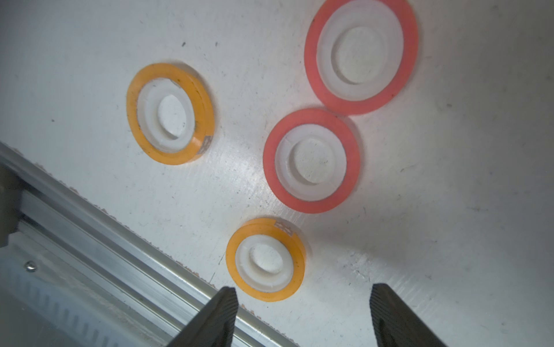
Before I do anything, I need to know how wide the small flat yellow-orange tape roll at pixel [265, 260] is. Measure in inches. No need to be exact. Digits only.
2
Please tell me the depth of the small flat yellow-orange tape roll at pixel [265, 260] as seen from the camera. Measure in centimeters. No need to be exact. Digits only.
13
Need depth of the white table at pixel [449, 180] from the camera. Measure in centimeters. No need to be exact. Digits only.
10
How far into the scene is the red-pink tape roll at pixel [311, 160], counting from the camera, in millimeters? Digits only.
111
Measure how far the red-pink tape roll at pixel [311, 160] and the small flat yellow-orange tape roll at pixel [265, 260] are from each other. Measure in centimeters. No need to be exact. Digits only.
7
